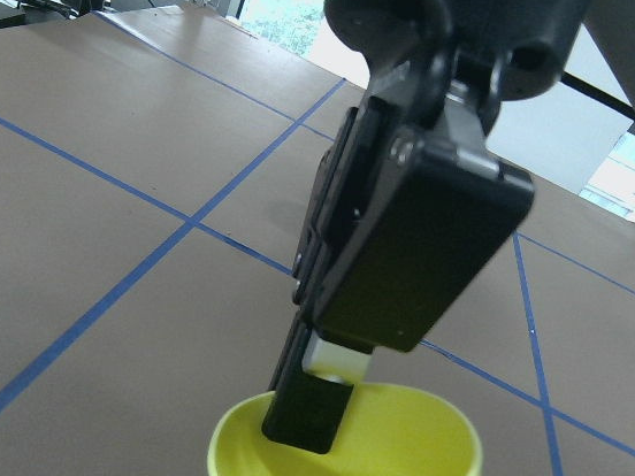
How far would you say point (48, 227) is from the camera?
45.2 centimetres

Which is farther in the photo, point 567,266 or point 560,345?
point 567,266

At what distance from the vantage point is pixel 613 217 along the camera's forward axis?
121.0cm

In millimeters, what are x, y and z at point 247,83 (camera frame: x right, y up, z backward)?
(-123, 273, -935)

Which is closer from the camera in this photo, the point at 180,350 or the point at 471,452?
the point at 471,452

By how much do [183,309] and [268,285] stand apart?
97 millimetres

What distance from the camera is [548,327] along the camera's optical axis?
0.678 m

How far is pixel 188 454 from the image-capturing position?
342mm

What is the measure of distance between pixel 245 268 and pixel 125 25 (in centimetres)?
62.3

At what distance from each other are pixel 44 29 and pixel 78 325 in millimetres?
578

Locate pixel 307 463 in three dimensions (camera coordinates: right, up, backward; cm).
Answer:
(-0.3, -7.4, -17.5)

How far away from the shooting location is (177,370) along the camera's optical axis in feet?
1.277

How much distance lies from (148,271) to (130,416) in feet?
0.479

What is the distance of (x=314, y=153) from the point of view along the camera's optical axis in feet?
2.674

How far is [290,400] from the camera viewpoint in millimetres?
166

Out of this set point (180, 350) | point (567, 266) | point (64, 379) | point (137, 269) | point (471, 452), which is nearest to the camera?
point (471, 452)

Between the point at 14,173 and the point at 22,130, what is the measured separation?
0.268 feet

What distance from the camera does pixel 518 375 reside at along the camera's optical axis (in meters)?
0.565

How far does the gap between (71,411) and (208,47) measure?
0.819 metres

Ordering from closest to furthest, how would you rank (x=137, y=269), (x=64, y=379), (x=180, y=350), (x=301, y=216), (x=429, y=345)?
1. (x=64, y=379)
2. (x=180, y=350)
3. (x=137, y=269)
4. (x=429, y=345)
5. (x=301, y=216)

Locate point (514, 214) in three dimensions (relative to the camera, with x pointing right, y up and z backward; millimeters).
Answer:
(43, 5, -119)

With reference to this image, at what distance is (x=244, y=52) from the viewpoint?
1.064 metres

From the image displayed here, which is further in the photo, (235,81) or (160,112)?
(235,81)
